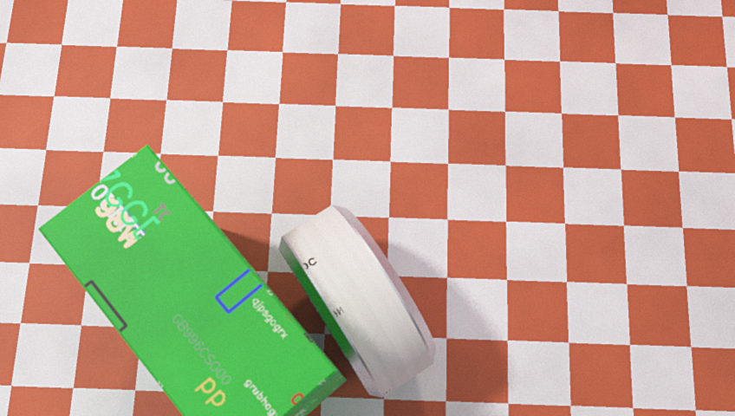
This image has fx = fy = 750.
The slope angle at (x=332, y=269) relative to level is 16 degrees.
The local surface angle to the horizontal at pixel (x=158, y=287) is 0 degrees.
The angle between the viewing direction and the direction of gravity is 14 degrees.
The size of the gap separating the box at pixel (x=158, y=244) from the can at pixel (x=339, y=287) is 0.5 cm.
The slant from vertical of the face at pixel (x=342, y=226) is 53 degrees.
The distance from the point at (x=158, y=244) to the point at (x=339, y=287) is 7.8 cm.
